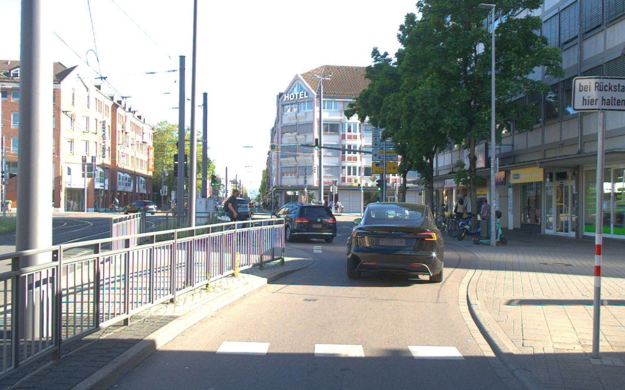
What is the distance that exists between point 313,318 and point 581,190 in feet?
70.7

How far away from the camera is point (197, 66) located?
369 inches

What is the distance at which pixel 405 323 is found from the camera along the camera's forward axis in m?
7.75

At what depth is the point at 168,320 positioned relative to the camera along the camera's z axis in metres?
7.12

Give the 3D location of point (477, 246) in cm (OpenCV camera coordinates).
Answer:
(593, 178, 2191)

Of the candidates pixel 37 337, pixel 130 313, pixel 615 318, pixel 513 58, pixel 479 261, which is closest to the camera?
pixel 37 337

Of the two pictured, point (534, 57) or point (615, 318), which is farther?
point (534, 57)

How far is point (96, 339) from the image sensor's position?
608 centimetres

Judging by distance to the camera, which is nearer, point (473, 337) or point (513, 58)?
point (473, 337)

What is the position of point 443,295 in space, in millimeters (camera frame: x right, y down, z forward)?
(2155, 1573, 10037)

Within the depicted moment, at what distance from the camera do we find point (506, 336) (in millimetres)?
6910

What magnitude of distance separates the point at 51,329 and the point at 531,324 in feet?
18.3

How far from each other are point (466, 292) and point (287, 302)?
3.27 meters

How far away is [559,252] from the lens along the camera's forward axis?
19.3 meters

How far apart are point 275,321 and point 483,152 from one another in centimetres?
2735

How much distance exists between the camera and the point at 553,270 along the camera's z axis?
14054mm

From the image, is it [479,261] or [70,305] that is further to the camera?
[479,261]

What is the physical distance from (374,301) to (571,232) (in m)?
20.7

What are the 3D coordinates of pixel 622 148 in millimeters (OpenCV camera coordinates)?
(10357, -1493, 20446)

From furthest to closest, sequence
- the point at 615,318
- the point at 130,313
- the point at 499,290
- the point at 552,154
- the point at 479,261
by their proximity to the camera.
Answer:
the point at 552,154, the point at 479,261, the point at 499,290, the point at 615,318, the point at 130,313

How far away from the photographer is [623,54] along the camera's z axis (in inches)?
903

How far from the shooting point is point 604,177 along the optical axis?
26103mm

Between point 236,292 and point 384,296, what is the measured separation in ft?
7.88
